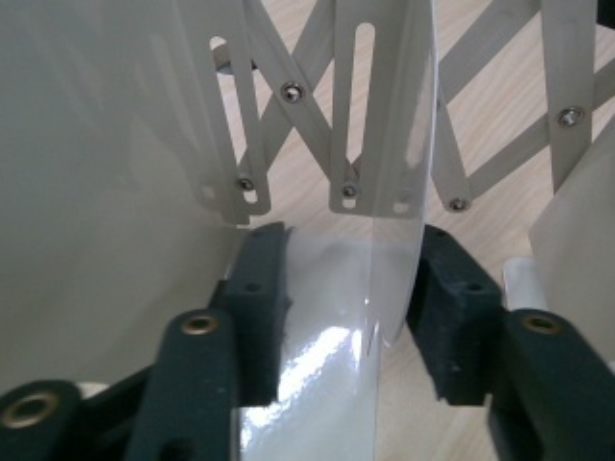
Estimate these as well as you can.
Query: What's the depth of point (179, 356) in this frame in m? Number only.
Result: 0.068
Query: What's the depth of point (450, 154) in this frame in m? Number only.
Result: 0.179
Query: What's the depth of point (229, 235) in this frame in m? Number only.
Result: 0.228
Query: What's the depth of point (517, 129) in this frame in m? Number only.
Result: 0.300
